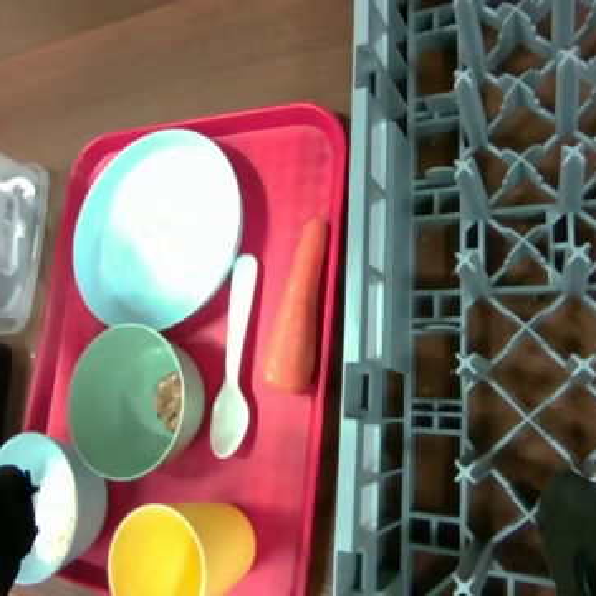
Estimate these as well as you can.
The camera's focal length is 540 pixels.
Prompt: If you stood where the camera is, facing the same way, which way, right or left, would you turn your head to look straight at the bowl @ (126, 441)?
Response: Left

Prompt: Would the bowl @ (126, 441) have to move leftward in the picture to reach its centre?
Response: No

